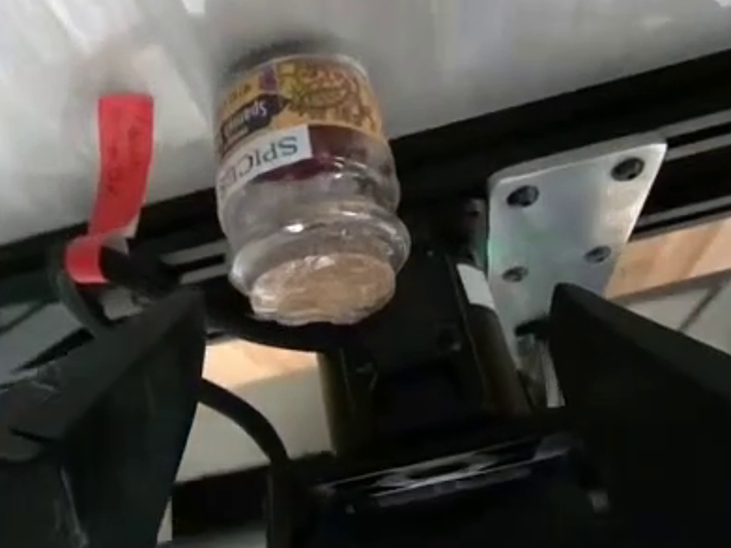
Query: Which is the closer one to the gripper tips, the red tag near (113, 180) or the round tan-topped spice jar near (307, 189)?
Result: The round tan-topped spice jar.
Query: What planar move lines the claw up with the black frame rail near (636, 88), no forward motion?
Result: Right 7.7 cm / up 2.8 cm.
Query: What distance is the black frame rail near (636, 88) from the camera at?
Result: Approximately 17.3 cm.
